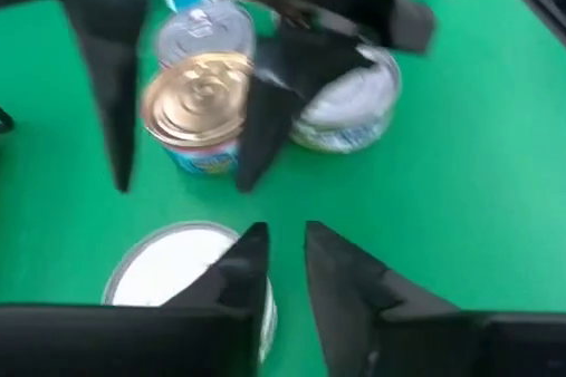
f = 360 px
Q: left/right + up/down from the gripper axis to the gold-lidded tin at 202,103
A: left 1.6 inches, up 0.8 inches
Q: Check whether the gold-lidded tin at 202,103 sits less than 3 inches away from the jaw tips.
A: nope
